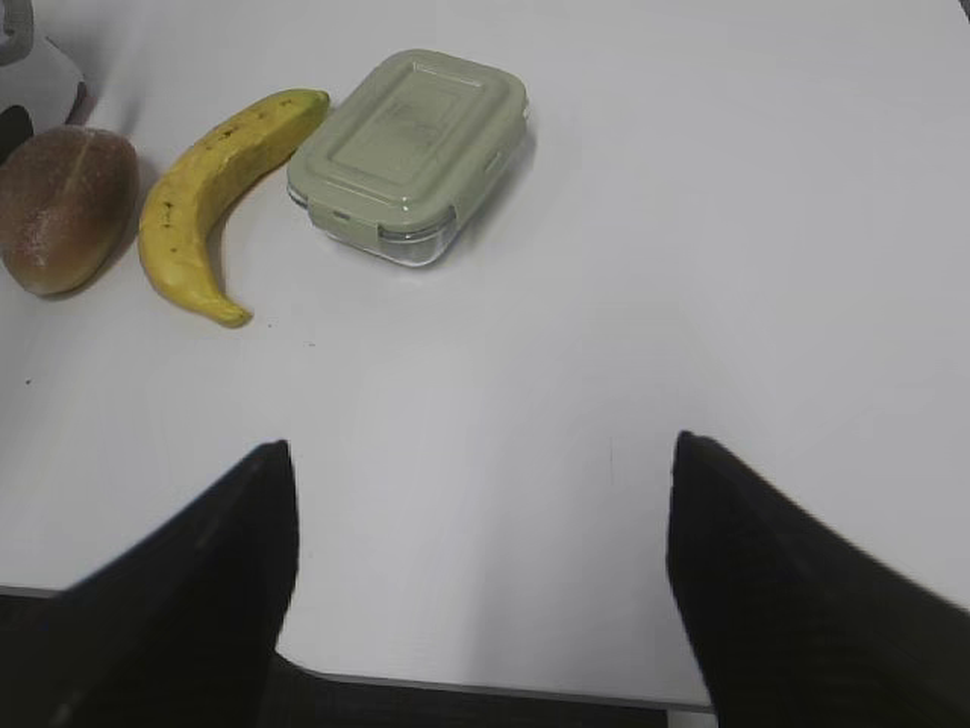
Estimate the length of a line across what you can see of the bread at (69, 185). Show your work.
Actual size ≈ 10.0 cm
Opposite edges: (69, 125), (69, 291)
Apparent size = 291 − 125 = 166 px
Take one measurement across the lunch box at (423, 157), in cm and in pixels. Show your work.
Actual size ≈ 10.7 cm
Opposite edges: (348, 95), (483, 206)
Apparent size = √((483 − 348)² + (206 − 95)²) = 175 px
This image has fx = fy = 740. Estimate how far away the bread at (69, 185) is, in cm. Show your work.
Distance from the camera = focal length × actual size / apparent size = 740 × 10.0 / 166 = 44.6 cm
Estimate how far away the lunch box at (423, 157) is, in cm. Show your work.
Distance from the camera = focal length × actual size / apparent size = 740 × 10.7 / 175 = 45.2 cm
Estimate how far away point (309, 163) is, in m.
0.41
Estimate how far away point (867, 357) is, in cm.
39.3
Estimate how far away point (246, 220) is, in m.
0.47
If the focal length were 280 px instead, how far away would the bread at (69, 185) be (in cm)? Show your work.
Distance from the camera = focal length × actual size / apparent size = 280 × 10.0 / 166 = 16.9 cm
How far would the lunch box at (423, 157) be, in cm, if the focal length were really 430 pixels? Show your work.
Distance from the camera = focal length × actual size / apparent size = 430 × 10.7 / 175 = 26.3 cm
